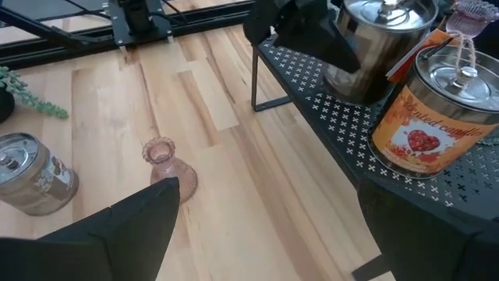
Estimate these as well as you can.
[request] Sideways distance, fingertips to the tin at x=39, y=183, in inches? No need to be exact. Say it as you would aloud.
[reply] ten inches left
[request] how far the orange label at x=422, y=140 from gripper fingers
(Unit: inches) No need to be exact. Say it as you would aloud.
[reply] six inches
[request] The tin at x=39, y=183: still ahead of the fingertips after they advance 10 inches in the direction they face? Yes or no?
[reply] no
